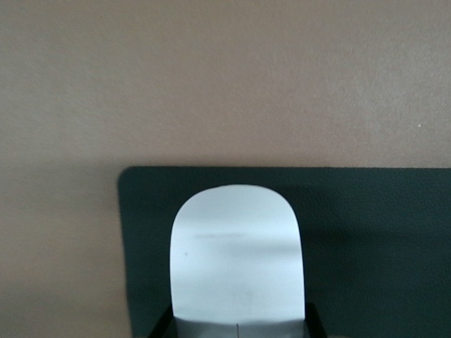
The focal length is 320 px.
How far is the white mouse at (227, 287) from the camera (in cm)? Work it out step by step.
Real span ~ 6.0 cm
Edges: (171, 290), (304, 285)
Span in the image = sqrt((304 - 171)**2 + (290 - 285)**2) = 133 px
Distance = focal length * real span / span in the image = 320 * 6.0 / 133 = 14.4 cm
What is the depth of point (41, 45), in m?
0.17
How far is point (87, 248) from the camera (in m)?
0.19
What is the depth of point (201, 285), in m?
0.14
